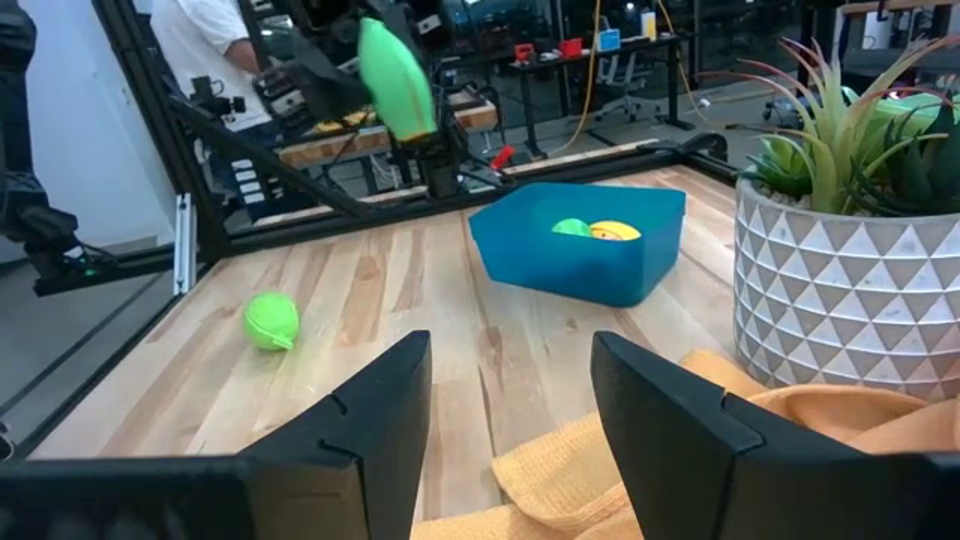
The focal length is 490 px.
What's the blue container at pixel (597, 270)'s width? Roughly is fine.
Answer:
19 centimetres
What would you say the width of the lime toy at pixel (272, 317) is? Roughly is fine.
Answer:
5 centimetres
So how far away from us is the lime toy at pixel (272, 317) in this picture? Roughly is fine.
Answer:
46 centimetres
Determine whether the yellow cloth at pixel (558, 477) or the blue container at pixel (597, 270) is closer to the camera.
Answer:
The yellow cloth
